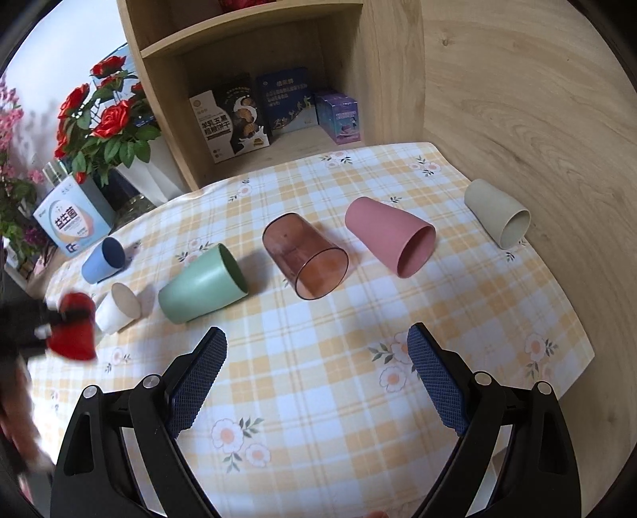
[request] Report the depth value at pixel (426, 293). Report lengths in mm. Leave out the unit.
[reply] 272
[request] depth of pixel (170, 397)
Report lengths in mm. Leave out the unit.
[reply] 63
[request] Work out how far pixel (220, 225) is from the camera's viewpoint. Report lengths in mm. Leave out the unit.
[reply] 416
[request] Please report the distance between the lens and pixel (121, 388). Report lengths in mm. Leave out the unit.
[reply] 240
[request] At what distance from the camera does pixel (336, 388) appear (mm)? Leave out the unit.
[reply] 224
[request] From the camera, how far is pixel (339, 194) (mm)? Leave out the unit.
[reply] 415
